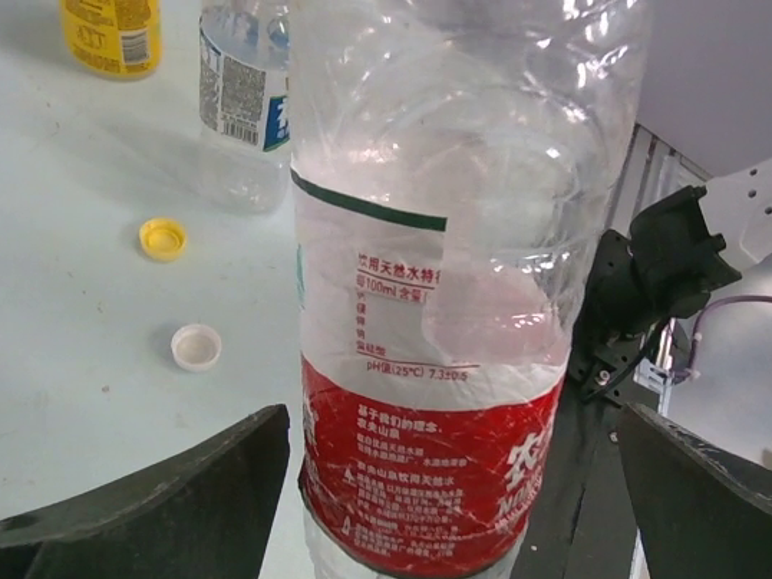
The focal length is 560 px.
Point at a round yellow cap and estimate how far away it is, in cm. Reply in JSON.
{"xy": [162, 236], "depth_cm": 40.9}
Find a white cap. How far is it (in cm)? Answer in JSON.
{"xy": [194, 344], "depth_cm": 38.8}
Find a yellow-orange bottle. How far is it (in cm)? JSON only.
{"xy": [112, 35], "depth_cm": 41.7}
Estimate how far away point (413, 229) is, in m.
0.088
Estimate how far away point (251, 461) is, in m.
0.123
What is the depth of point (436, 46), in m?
0.084
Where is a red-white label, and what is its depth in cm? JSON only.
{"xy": [428, 494], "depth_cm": 10.6}
